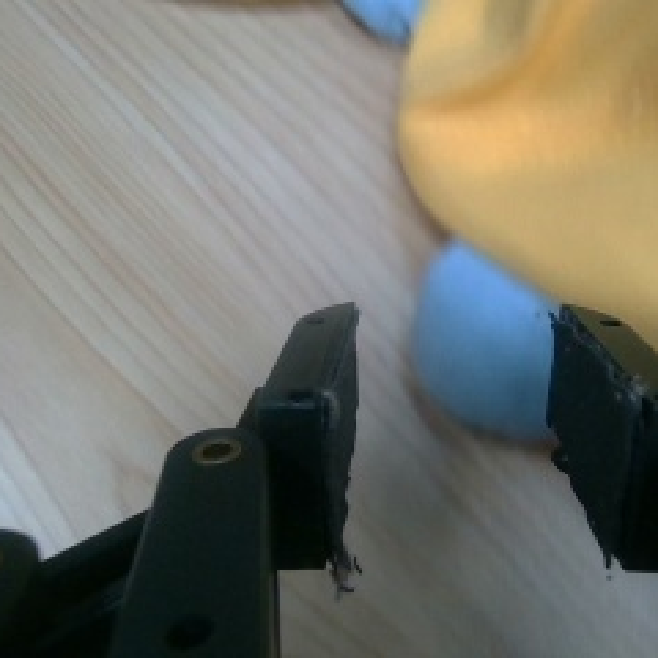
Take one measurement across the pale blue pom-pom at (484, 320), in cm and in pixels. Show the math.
Actual span ≈ 3.8 cm
Opposite edges: (480, 429), (487, 262)
Span in pixels = √((487 − 480)² + (429 − 262)²) = 167 px
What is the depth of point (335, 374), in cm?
8.0
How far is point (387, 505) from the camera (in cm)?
12.2
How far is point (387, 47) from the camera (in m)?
0.18
